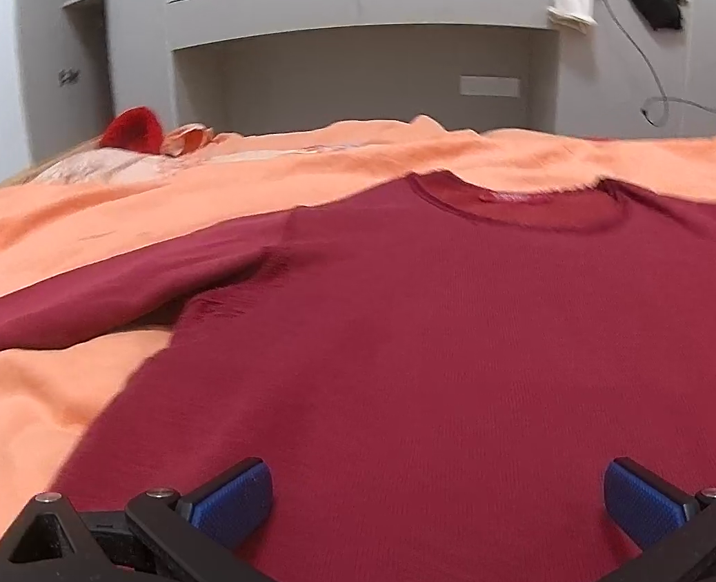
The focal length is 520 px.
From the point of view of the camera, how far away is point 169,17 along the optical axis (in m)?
1.605

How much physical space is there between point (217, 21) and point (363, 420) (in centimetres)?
181.1

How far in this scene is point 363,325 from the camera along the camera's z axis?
253 mm

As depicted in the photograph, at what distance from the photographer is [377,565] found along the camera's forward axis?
13.3 centimetres

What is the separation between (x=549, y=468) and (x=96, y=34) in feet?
7.975

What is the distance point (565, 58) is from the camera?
4.933 ft

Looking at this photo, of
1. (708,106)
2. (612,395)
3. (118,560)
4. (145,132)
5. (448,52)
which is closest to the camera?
(118,560)

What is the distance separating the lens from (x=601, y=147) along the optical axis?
1.872ft

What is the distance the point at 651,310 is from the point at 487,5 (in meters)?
1.582

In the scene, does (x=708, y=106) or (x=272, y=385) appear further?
(x=708, y=106)

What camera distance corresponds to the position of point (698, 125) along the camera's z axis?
149.8 cm

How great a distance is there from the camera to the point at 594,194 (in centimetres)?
41.0

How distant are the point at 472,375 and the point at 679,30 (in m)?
1.826

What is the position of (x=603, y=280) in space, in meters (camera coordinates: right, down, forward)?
(0.143, -0.008, 0.281)

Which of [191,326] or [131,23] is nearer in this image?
[191,326]

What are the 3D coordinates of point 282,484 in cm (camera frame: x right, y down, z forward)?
(-2.6, 6.2, 16.1)

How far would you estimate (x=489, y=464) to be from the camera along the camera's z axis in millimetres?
163

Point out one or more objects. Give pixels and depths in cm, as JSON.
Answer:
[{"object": "orange bedsheet", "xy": [18, 415], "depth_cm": 19.7}]
